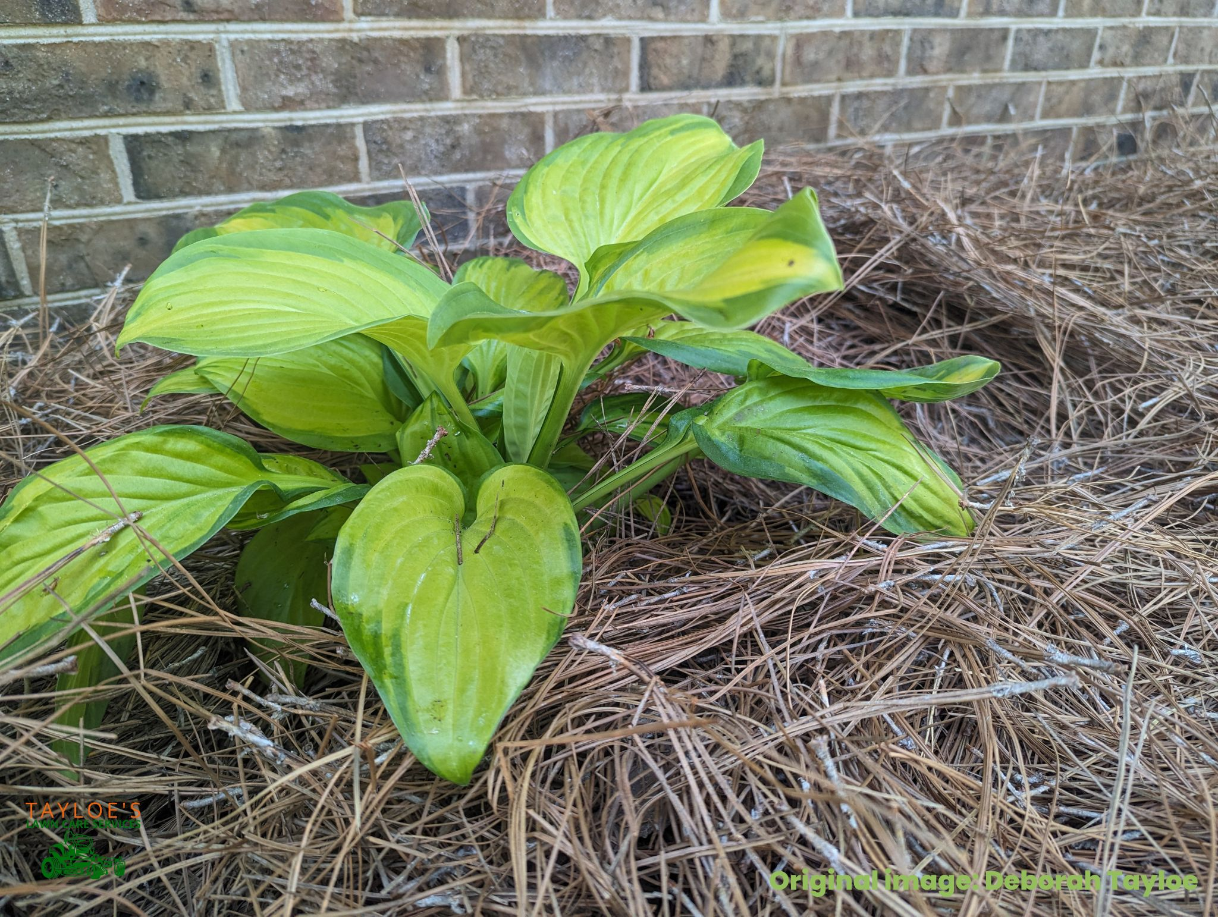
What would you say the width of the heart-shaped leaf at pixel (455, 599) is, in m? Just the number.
0.108

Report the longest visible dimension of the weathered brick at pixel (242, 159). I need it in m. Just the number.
0.203

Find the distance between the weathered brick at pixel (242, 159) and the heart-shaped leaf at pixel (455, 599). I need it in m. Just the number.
0.581

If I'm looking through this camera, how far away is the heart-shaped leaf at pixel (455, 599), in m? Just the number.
0.422

